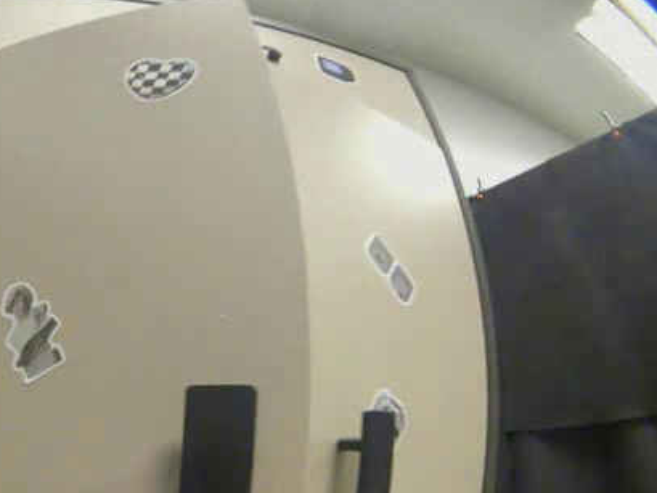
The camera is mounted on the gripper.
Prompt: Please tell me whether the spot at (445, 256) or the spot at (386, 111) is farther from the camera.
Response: the spot at (386, 111)

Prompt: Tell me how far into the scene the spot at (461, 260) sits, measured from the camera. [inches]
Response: 20.1 inches

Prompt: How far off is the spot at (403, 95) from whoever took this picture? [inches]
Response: 25.2 inches

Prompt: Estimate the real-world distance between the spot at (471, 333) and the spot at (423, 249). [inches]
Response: 3.7 inches

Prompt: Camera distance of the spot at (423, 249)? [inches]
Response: 18.9 inches

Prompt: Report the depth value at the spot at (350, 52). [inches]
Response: 25.4 inches

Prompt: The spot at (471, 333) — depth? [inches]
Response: 18.9 inches

